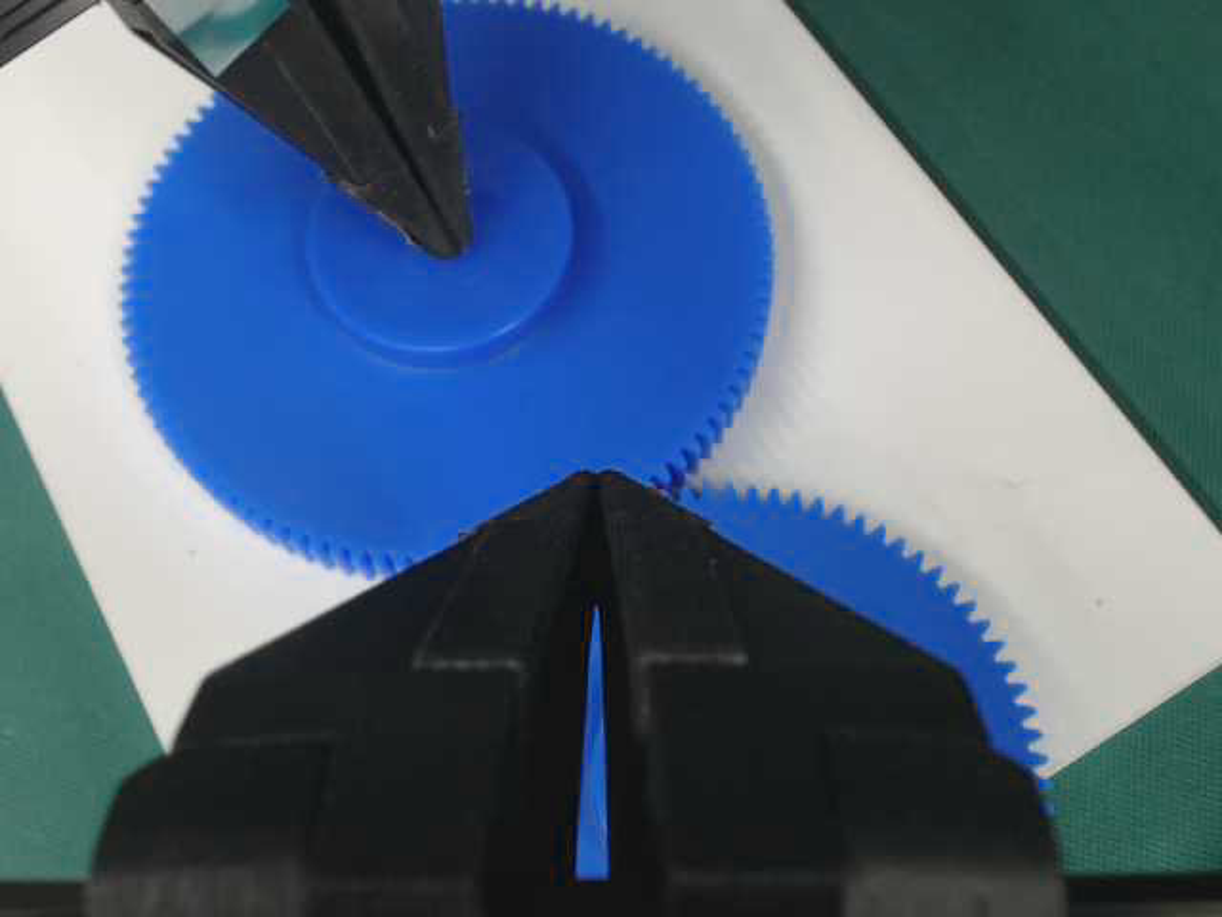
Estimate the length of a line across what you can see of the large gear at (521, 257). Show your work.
True size ≈ 15.2 cm
Edge pixels: (136, 373), (758, 187)
Size in the image = √((758 - 136)² + (373 - 187)²) = 649 px
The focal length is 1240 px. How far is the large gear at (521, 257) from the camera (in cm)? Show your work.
Depth = focal length × true size / size in the image = 1240 × 15.2 / 649 = 29.0 cm
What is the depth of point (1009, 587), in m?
0.275
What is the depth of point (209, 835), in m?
0.068
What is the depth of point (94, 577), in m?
0.293
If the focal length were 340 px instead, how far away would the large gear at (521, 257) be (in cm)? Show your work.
Depth = focal length × true size / size in the image = 340 × 15.2 / 649 = 8.0 cm
